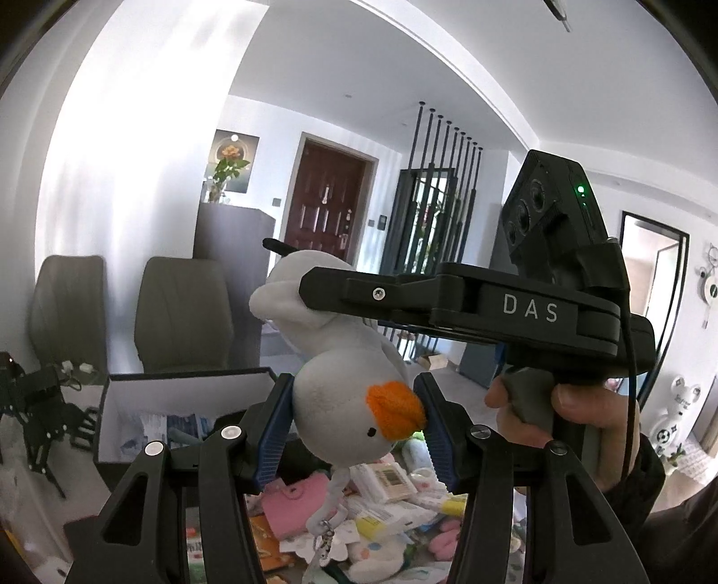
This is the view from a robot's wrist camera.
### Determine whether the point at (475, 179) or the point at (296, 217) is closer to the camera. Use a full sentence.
Of the two, the point at (475, 179) and the point at (296, 217), the one nearest the camera is the point at (475, 179).

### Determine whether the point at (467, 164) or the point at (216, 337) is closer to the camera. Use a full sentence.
Of the two, the point at (467, 164) and the point at (216, 337), the one nearest the camera is the point at (216, 337).

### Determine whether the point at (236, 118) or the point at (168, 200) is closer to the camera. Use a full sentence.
Of the two, the point at (236, 118) and the point at (168, 200), the one nearest the camera is the point at (168, 200).

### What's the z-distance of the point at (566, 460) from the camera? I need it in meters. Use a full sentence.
Relative to the camera, the point at (566, 460) sits at a depth of 0.05 meters.

